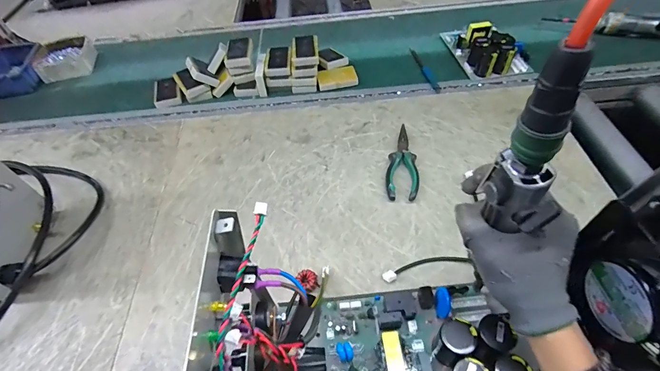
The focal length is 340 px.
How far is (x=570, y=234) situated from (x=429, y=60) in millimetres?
583

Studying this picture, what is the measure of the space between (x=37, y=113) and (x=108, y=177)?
0.36m

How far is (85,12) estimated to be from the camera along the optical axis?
1.02m

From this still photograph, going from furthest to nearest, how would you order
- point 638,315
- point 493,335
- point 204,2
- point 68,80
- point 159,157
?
point 204,2 > point 68,80 > point 159,157 > point 493,335 > point 638,315

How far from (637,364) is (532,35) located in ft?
2.41

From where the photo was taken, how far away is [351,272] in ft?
1.54

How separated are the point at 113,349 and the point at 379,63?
691 millimetres

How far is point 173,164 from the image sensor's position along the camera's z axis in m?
0.61

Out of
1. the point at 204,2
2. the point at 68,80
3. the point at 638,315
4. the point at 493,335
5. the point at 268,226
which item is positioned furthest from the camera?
the point at 204,2

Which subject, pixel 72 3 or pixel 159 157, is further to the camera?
pixel 72 3

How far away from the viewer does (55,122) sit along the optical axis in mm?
695

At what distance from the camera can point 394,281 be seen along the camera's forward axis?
0.45 m

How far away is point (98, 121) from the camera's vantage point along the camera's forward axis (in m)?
0.70

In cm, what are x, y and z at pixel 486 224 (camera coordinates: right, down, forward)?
(12.7, 3.2, 27.8)

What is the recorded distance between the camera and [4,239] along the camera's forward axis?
46.3 cm

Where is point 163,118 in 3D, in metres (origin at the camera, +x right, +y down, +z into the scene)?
(-0.337, -0.136, 0.697)

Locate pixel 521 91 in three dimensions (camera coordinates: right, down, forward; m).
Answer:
(0.361, -0.178, 0.647)

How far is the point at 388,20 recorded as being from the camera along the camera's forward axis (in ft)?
2.80

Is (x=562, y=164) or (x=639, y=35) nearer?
(x=562, y=164)

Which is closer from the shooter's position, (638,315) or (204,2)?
(638,315)

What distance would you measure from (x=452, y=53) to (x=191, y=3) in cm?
74.7

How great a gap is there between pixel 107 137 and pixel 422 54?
0.68 m

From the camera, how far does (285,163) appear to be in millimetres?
594
